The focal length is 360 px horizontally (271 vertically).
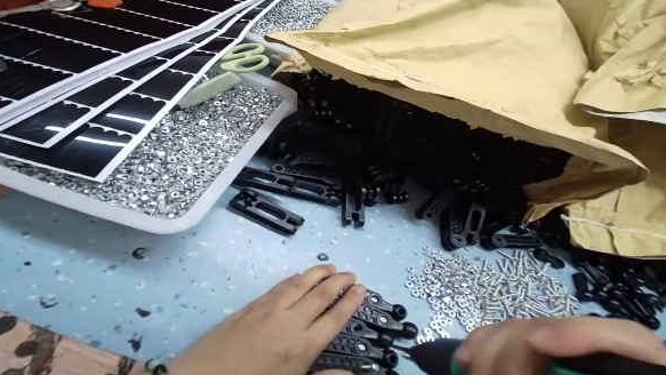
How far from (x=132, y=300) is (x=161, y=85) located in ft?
0.805

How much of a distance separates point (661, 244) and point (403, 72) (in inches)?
16.66

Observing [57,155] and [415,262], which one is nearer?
[57,155]

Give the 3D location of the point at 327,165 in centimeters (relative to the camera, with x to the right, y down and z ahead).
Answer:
(-0.5, -3.5, 41.1)

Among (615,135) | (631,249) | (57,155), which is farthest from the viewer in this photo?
(615,135)

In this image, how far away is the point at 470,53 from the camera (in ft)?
1.118

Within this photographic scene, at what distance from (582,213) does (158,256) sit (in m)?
0.460

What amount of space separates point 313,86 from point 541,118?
0.246m

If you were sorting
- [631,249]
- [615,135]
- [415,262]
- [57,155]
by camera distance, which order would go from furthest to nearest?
[615,135] > [631,249] > [415,262] > [57,155]

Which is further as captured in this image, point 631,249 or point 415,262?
point 631,249

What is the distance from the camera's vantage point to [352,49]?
30.7 cm

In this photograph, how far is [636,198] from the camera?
1.480 ft

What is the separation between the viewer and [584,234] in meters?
0.451

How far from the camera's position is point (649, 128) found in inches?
20.26

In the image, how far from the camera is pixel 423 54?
32.4 centimetres

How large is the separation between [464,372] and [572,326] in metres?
0.064

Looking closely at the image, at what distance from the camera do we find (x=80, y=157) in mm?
295

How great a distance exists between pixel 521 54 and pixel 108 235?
46.8 cm

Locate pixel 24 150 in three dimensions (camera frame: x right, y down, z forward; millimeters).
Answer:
(-230, -39, 275)

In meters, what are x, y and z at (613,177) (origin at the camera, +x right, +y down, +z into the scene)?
(0.282, -0.015, 0.358)

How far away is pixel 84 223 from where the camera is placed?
12.52 inches

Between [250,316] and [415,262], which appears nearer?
[250,316]

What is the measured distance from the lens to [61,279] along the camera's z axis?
29.5 cm
